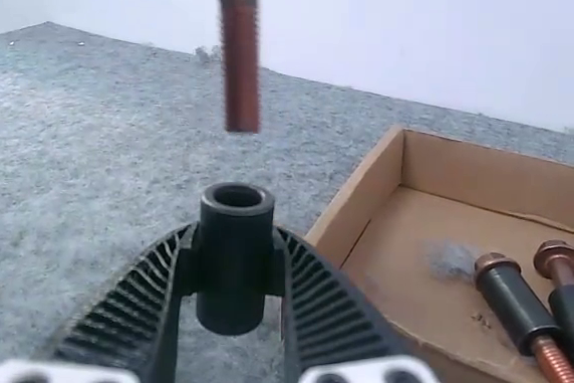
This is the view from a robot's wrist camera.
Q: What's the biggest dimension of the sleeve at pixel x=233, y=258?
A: 4.0 cm.
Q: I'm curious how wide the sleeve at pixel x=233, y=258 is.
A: 1.9 cm.
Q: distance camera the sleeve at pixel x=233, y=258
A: 11.4 cm.
